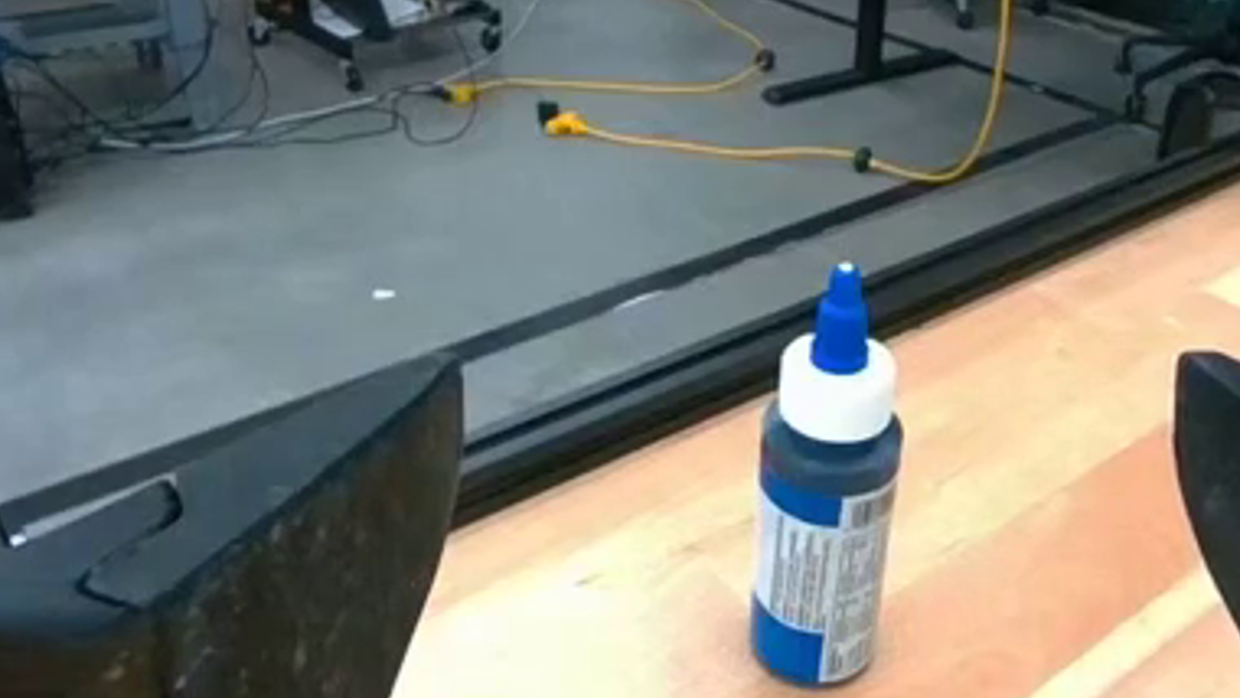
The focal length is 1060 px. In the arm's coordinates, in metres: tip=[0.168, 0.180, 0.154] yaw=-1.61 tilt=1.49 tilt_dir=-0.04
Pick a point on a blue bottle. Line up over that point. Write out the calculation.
Blue bottle: at (823, 507)
Going straight down, the gripper lands: below the image
Gap right in the image: about 0.018 m
Gap up in the image: about 0.107 m
Image right, in the arm's axes = (cos(yaw), sin(yaw)) = (cos(-1.61), sin(-1.61)) = (-0.039, -0.999)
Image up, in the arm's axes = (-sin(yaw), cos(yaw)) = (0.999, -0.039)
Move = gap right * image right + gap up * image up = 0.018 * (-0.039, -0.999) + 0.107 * (0.999, -0.039) = (0.106, -0.022) m
Target = tip + move = (0.168, 0.180) + (0.106, -0.022) = (0.274, 0.158) m
Distance to move = sqrt(0.106^2 + (-0.022)^2) = 0.108 m
Already lined up (within 0.02 m)? 0.108 >= 0.02, so no
